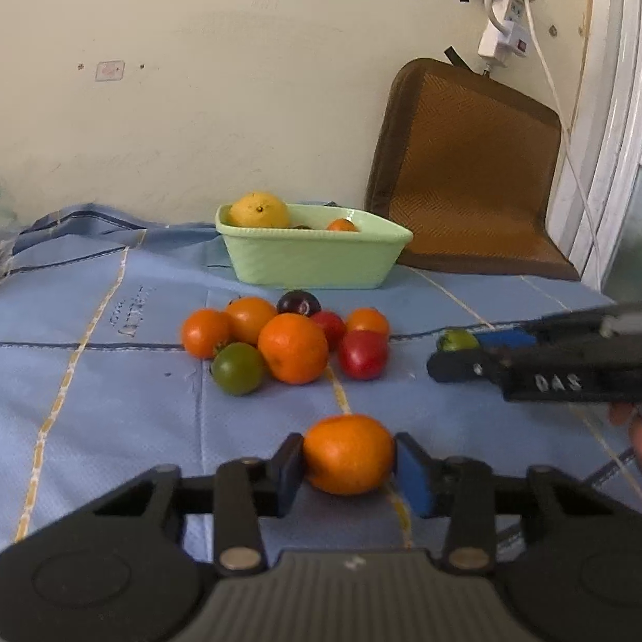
If a level laser beam moves downward across the image from its top, which of the dark red fruit located at [363, 350] or the big yellow fruit located at [256, 210] does it cross first? the big yellow fruit
In a depth image where larger numbers mean farther from the camera, which would have the larger value, the big yellow fruit located at [256, 210] or the large orange located at [250, 313]? the big yellow fruit
